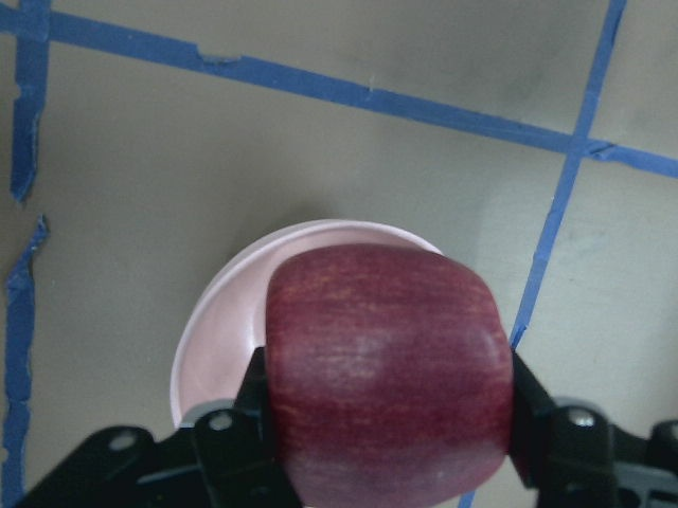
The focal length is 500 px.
> Any idea how far the spot at [82, 259] is from the spot at [226, 457]? Measure in centimetres.
13.7 centimeters
> Along the viewing direction, how far away is the spot at [432, 56]? Measure in centimetres.
21.6 centimeters
> What is the distance between the camera and the spot at [121, 377]? Measure in centimetres.
21.6 centimeters
> distance camera the spot at [451, 254]
Measure in centimetres.
24.9 centimeters
> At what distance from the camera does the spot at [82, 259] appear? Measure in centimetres.
19.7 centimeters
